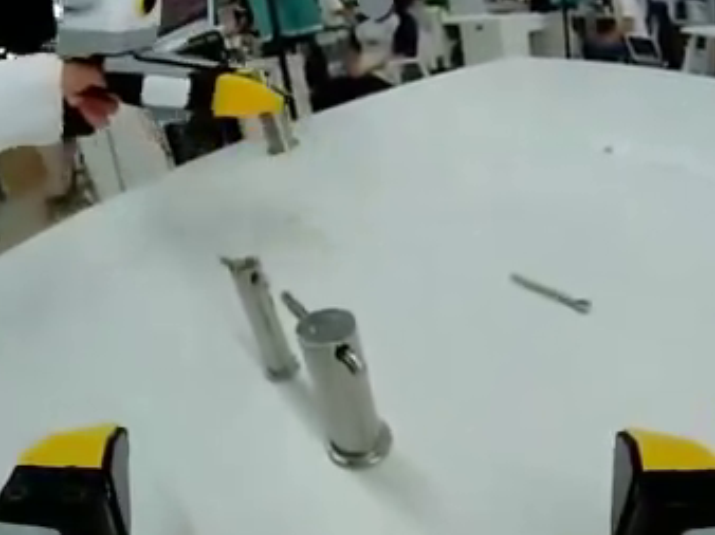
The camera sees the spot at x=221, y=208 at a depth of 42.3 centimeters.
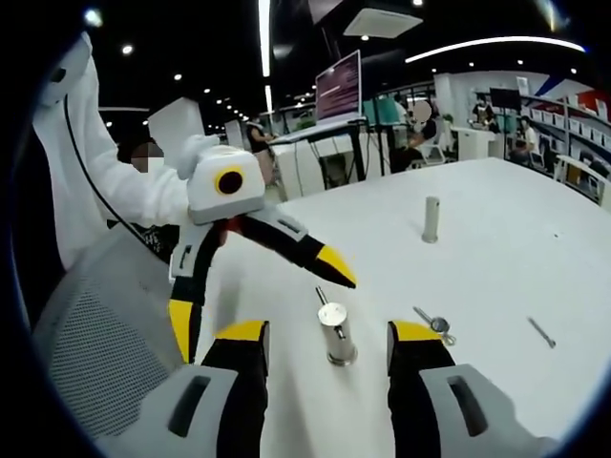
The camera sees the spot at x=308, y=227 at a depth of 37.3 centimeters.
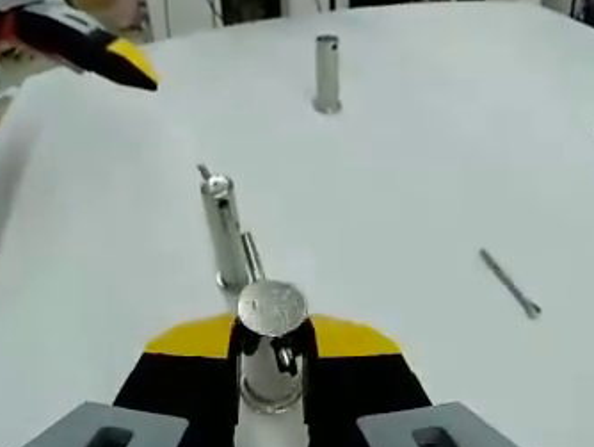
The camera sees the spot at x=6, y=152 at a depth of 28.4 centimeters.
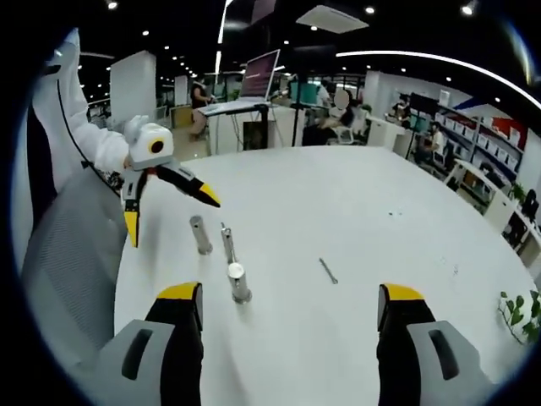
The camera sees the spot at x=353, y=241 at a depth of 30.6 centimeters.
